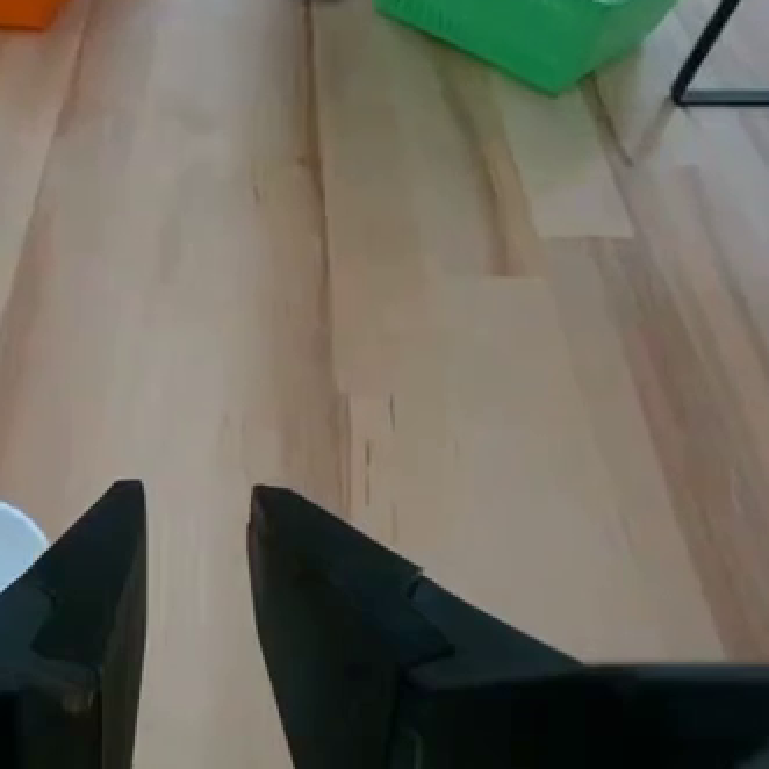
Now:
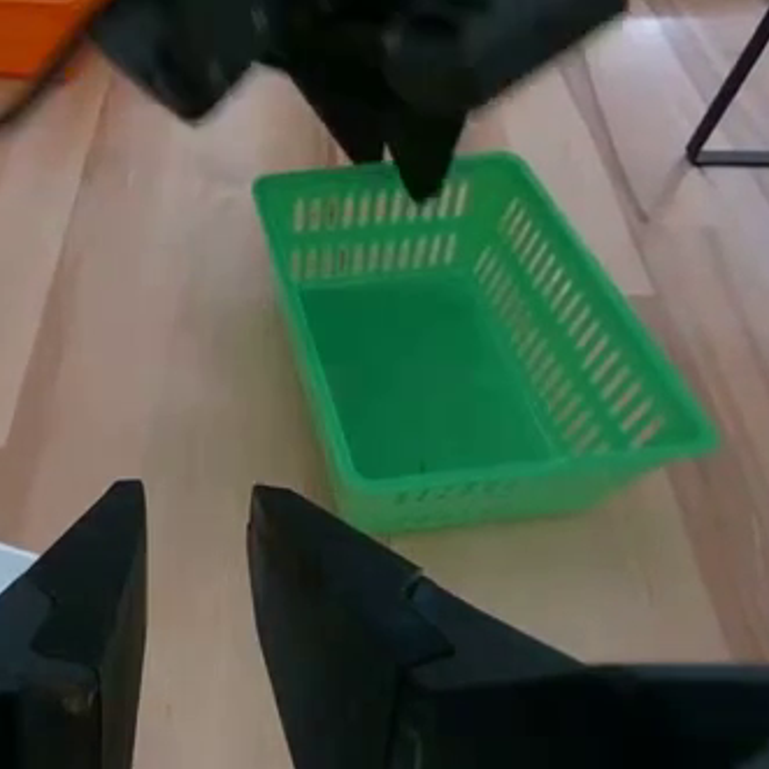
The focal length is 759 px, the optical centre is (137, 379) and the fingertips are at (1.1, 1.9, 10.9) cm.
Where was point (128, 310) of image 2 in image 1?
[105, 262]
